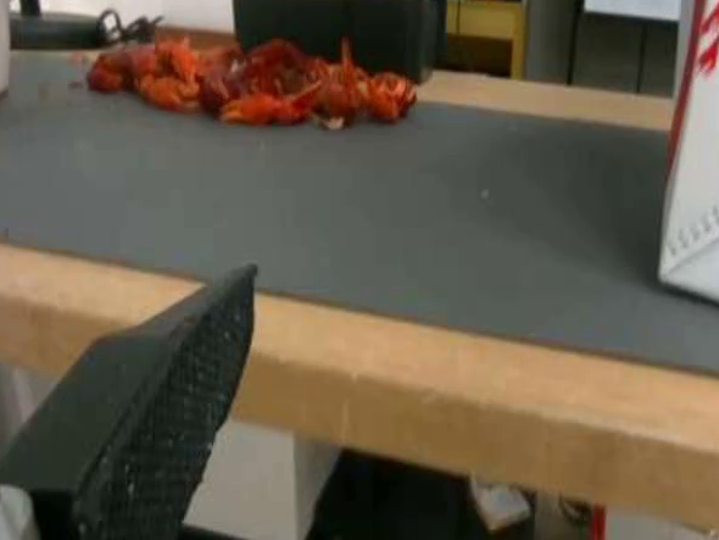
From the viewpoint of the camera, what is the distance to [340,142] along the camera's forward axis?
0.446 metres

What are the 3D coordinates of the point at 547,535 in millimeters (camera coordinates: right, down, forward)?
(411, 437, 1248)

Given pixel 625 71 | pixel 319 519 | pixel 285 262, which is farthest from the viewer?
pixel 625 71

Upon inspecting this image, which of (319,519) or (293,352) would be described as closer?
(293,352)

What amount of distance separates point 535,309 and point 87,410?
18.1 centimetres

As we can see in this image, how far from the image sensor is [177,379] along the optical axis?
0.094m

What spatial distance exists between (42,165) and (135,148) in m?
0.055

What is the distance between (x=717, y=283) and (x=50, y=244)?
28.3 centimetres

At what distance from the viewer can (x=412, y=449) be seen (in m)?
0.200

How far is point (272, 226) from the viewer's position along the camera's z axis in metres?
0.300

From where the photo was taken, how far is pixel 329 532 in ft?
4.058

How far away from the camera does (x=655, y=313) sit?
0.743ft

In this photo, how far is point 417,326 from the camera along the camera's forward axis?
0.731 ft

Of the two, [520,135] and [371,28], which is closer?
[520,135]

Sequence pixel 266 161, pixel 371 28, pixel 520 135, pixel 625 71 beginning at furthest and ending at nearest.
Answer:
pixel 625 71 → pixel 371 28 → pixel 520 135 → pixel 266 161

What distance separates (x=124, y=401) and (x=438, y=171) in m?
0.321

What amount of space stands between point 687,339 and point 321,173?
0.753 feet

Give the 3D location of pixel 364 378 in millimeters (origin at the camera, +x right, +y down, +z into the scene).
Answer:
(2, 27, 199)

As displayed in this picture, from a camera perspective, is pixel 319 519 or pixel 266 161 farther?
pixel 319 519

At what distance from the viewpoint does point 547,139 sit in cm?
48.7

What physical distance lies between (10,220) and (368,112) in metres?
0.284

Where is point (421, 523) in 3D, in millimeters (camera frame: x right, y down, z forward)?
(128, 390, 1206)

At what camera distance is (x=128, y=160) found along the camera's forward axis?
0.382 metres
